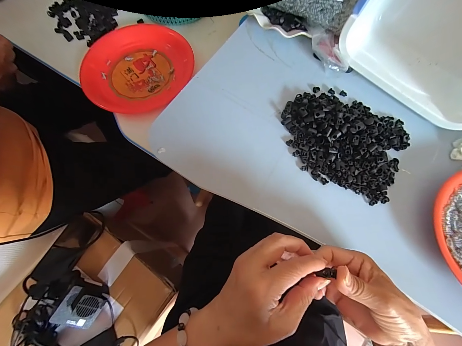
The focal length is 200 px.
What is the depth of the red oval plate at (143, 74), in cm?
44.6
